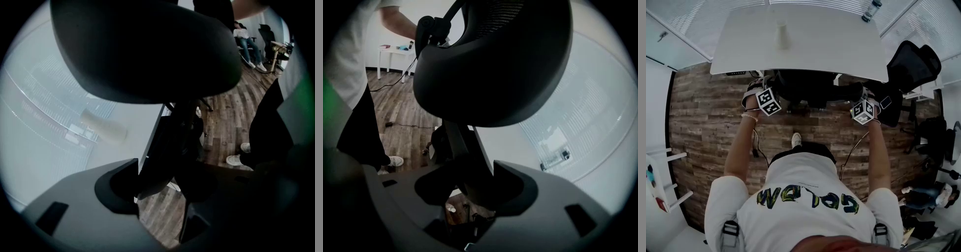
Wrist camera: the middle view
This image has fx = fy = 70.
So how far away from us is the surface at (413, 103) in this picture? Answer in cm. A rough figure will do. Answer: 112 cm
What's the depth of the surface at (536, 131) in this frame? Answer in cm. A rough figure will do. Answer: 58 cm
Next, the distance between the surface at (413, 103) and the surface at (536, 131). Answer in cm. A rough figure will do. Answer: 193 cm
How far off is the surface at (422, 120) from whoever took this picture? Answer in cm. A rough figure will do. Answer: 107 cm
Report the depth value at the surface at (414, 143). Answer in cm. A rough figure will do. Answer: 80 cm
